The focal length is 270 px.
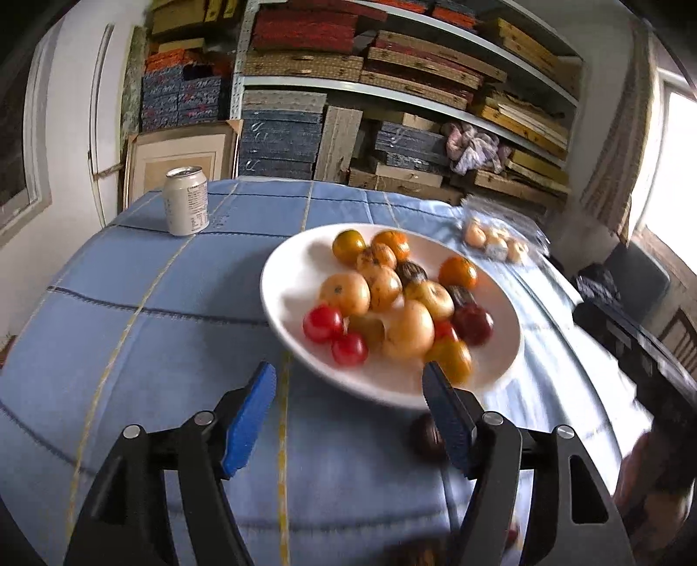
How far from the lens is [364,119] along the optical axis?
1.135 m

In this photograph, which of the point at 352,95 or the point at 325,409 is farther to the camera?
the point at 352,95

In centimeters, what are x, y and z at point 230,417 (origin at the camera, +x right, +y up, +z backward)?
(-3.8, -3.9, -7.4)

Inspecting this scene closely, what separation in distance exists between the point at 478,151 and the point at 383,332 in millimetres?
1284

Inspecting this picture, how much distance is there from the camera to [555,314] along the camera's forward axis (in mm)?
323

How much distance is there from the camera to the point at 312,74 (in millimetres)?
866

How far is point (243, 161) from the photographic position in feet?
3.670

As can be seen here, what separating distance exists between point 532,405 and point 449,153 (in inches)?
49.79

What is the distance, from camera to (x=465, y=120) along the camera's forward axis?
102.8cm

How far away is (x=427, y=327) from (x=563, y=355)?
23.3 centimetres

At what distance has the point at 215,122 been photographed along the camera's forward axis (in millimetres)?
941

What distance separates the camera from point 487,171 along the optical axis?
1113 mm

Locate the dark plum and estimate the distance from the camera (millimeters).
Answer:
[427,436], 151 millimeters

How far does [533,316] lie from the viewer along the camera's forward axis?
0.308 metres

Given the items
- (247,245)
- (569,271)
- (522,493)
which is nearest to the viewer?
(522,493)

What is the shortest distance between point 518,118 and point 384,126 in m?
0.727

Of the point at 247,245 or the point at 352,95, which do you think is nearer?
the point at 247,245

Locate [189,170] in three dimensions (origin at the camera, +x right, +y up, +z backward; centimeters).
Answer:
(-22.2, 17.5, -29.1)
